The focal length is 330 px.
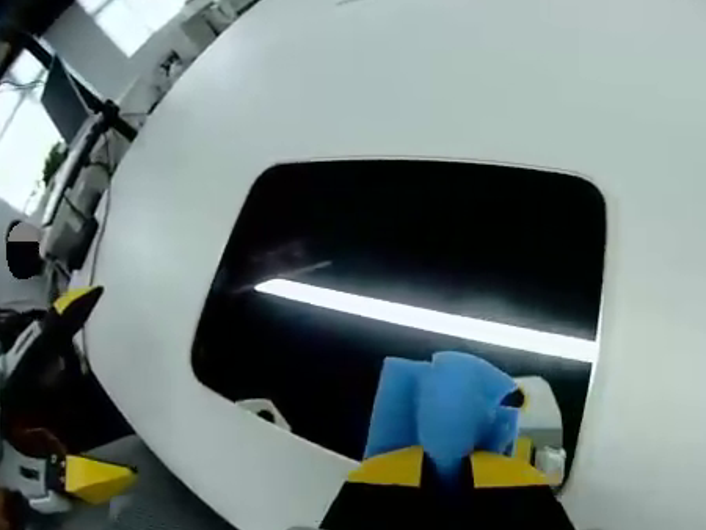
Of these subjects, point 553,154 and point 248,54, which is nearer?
point 553,154

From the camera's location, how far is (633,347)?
99 millimetres

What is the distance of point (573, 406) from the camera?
3.91 inches

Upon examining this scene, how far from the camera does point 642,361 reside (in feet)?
0.312

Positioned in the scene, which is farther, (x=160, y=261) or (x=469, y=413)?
(x=160, y=261)

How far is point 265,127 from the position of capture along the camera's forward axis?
0.920ft

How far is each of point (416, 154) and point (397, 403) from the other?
0.141 meters

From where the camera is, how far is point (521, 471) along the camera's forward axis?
7.7 centimetres

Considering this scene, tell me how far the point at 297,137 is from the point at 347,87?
0.061 m

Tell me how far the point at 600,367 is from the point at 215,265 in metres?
0.244

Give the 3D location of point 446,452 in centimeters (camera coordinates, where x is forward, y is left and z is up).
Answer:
(9.1, -2.8, -6.0)

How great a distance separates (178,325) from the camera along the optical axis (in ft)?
0.756

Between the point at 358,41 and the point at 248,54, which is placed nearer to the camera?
the point at 358,41

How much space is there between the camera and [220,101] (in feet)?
1.235

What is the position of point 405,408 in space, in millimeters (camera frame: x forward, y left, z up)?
(114, -18, -53)

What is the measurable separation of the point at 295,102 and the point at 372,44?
3.75 inches

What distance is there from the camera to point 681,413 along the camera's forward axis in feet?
0.250

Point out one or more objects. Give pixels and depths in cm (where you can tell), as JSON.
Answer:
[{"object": "blue cleaning cloth", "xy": [443, 402], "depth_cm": 10.0}, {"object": "mirror", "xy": [411, 257]}]
